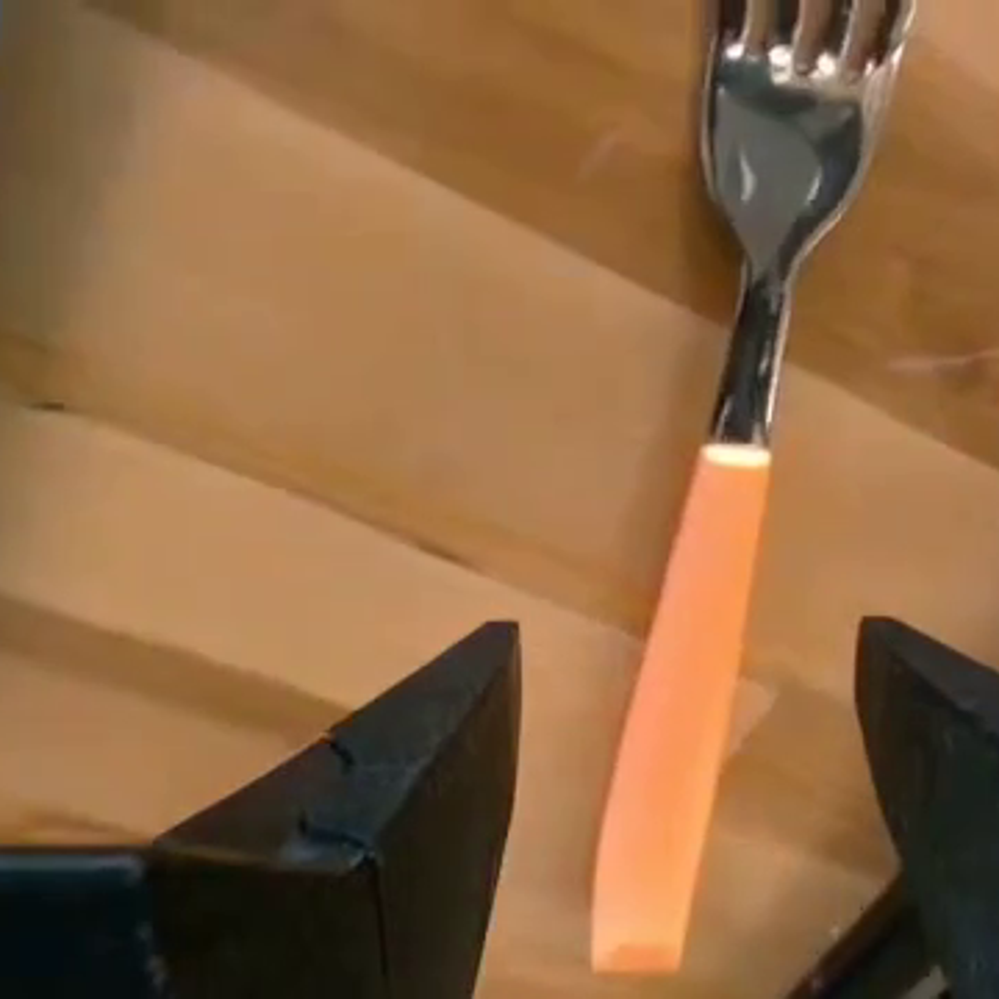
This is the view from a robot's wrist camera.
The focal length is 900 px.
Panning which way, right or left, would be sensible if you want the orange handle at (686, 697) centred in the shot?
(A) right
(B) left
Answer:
A
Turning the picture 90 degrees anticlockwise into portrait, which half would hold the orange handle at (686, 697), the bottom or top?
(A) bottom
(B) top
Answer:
B
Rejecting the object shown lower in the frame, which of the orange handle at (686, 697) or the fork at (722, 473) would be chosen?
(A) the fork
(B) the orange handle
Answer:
A
